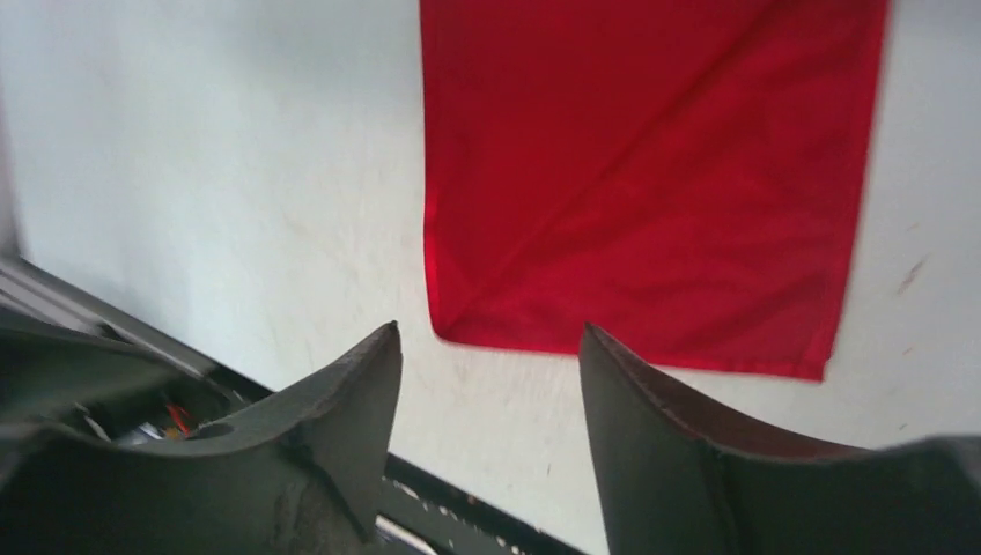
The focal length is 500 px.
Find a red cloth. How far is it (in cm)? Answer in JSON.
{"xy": [648, 126], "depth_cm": 27.0}
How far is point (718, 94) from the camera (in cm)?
25.3
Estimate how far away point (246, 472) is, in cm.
5.5
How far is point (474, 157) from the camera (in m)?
0.315
